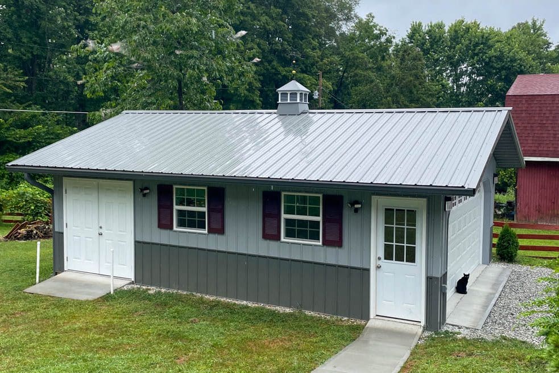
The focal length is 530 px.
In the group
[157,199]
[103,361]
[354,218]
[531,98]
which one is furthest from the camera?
[531,98]

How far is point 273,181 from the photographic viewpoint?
876 cm

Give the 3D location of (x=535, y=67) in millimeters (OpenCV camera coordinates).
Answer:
(19448, -9013, 40281)

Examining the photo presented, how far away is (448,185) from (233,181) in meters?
3.59

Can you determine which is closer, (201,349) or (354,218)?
(201,349)

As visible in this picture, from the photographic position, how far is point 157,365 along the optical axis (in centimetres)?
687

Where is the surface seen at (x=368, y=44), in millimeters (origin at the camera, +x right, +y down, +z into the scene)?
(6685, -10714, 40031)

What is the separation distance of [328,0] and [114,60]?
22927 mm

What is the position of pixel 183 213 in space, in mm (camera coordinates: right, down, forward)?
(-1904, 529, 10523)

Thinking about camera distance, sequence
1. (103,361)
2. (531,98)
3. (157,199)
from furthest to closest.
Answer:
(531,98), (157,199), (103,361)

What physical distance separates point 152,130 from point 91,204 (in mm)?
2329

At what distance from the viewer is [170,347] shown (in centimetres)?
755

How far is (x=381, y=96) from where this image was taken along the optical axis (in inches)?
1425

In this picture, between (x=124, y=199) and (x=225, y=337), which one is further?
(x=124, y=199)

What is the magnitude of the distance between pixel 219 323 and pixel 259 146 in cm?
352

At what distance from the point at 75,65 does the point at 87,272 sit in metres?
23.3

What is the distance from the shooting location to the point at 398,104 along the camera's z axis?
36344 millimetres

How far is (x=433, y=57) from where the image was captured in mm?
41938

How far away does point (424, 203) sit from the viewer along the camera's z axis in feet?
27.1

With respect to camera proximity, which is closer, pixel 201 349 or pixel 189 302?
pixel 201 349

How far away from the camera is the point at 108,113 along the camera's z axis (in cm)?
2281

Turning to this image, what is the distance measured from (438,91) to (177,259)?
1286 inches

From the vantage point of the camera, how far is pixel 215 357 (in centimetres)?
721
